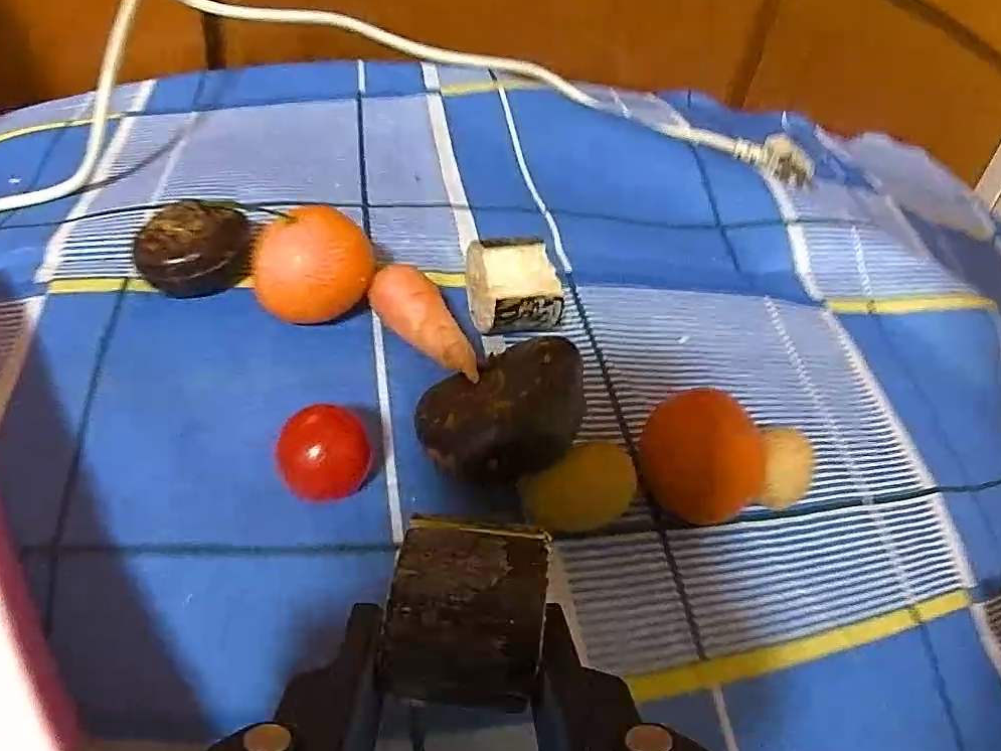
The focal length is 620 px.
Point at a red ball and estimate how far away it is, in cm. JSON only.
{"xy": [326, 453], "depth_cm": 15.5}
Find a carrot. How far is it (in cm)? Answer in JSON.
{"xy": [404, 299], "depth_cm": 19.4}
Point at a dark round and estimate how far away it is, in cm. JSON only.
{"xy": [192, 249], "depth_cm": 19.1}
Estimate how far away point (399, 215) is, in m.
0.246
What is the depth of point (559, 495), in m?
0.161
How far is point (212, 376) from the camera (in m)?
0.187
